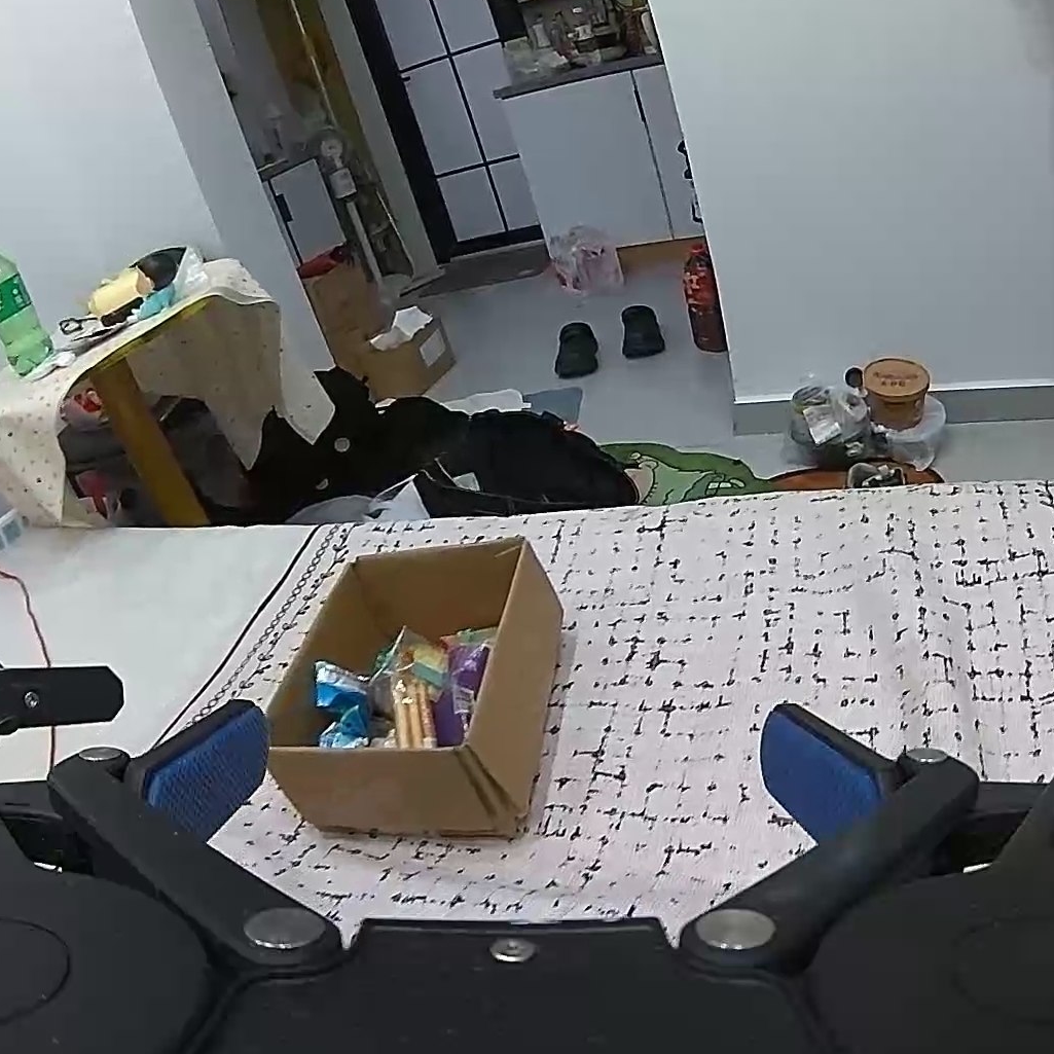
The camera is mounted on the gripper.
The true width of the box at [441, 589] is 19.0 centimeters.
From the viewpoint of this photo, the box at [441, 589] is 61.2 centimeters away.
